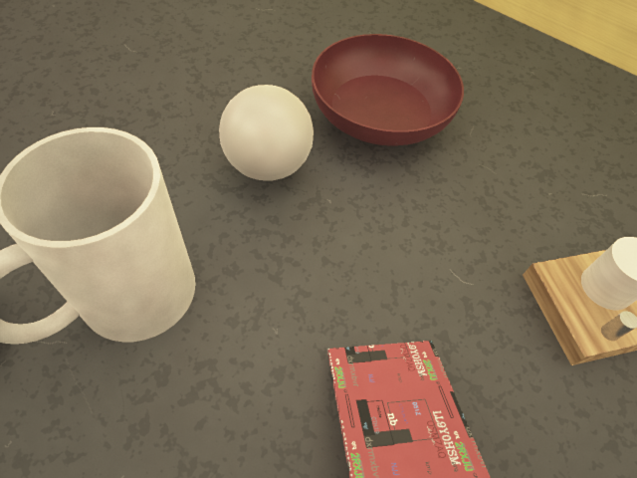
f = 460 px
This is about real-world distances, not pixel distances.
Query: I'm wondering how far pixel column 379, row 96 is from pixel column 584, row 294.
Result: 23 cm
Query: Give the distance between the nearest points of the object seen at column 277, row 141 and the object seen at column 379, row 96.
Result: 2 cm
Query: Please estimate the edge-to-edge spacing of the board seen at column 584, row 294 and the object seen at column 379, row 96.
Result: 12 cm
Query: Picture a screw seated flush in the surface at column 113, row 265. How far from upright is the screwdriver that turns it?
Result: 90 deg
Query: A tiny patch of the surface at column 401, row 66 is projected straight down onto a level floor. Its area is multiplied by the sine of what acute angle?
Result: 44 deg
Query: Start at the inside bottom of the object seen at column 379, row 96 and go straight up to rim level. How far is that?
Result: 3 cm
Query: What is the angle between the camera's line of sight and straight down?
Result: 34 deg
